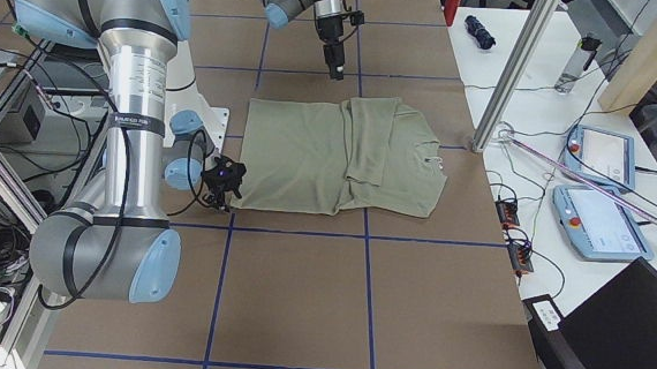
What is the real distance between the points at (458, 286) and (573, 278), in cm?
41.9
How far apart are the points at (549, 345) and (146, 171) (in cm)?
105.5
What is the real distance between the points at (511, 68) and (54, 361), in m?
1.418
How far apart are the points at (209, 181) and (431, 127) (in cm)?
83.5
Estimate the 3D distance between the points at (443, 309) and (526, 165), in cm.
79.0
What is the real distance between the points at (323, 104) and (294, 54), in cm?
35.3
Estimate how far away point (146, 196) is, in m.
0.656
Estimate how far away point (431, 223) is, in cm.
126.5
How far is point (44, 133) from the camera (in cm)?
255.9
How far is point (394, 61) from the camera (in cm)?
176.0
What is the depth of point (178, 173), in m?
0.957
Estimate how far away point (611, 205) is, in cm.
140.2
